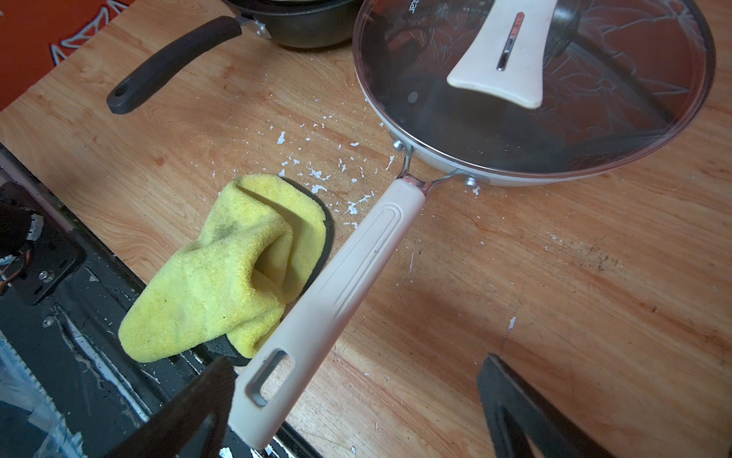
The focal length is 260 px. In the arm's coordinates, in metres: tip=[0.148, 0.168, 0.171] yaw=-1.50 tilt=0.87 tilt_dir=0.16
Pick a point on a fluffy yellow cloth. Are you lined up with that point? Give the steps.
Fluffy yellow cloth: pixel (225, 273)
Spot straight below the gripper: (377, 351)
Gap right in the image ≈ -0.124 m
Gap up in the image ≈ 0.058 m
Image right, in the arm's axes = (cos(yaw), sin(yaw)) = (cos(-1.50), sin(-1.50)) = (0.071, -0.997)
Image up, in the arm's axes = (-sin(yaw), cos(yaw)) = (0.997, 0.071)
Move = gap right × image right + gap up × image up = -0.124 × (0.071, -0.997) + 0.058 × (0.997, 0.071) = (0.049, 0.128) m
New position = tip + move = (0.148, 0.168) + (0.049, 0.128) = (0.197, 0.296) m
Distance to move = √(0.049² + 0.128²) = 0.137 m
Lined up (within 0.02 m)? 0.137 ≥ 0.02, so no
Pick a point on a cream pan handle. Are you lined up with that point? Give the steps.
Cream pan handle: pixel (336, 285)
Spot straight below the gripper: (377, 351)
Gap right in the image ≈ -0.019 m
Gap up in the image ≈ 0.038 m
Image right, in the arm's axes = (cos(yaw), sin(yaw)) = (cos(-1.50), sin(-1.50)) = (0.071, -0.997)
Image up, in the arm's axes = (-sin(yaw), cos(yaw)) = (0.997, 0.071)
Move = gap right × image right + gap up × image up = -0.019 × (0.071, -0.997) + 0.038 × (0.997, 0.071) = (0.037, 0.022) m
New position = tip + move = (0.148, 0.168) + (0.037, 0.022) = (0.185, 0.190) m
Distance to move = √(0.037² + 0.022²) = 0.043 m
Lined up (within 0.02 m)? 0.043 ≥ 0.02, so no
